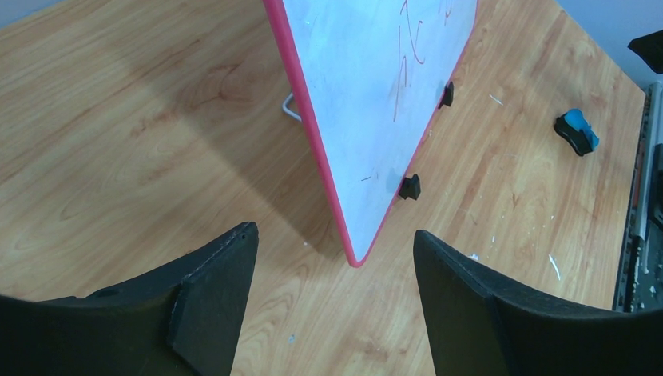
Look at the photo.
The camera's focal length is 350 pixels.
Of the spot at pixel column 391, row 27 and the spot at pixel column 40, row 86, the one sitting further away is the spot at pixel column 40, row 86.
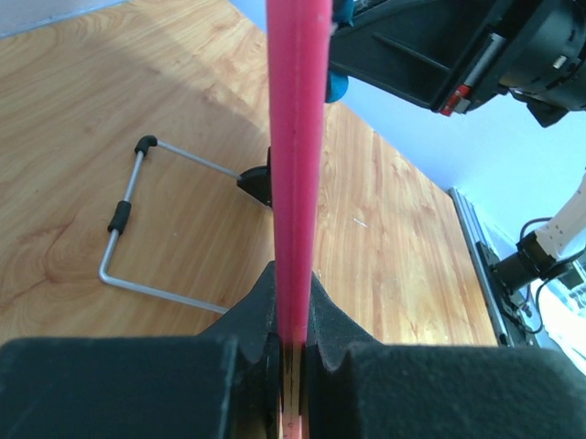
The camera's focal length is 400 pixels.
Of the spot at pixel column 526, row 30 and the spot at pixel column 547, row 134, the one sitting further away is the spot at pixel column 547, row 134.
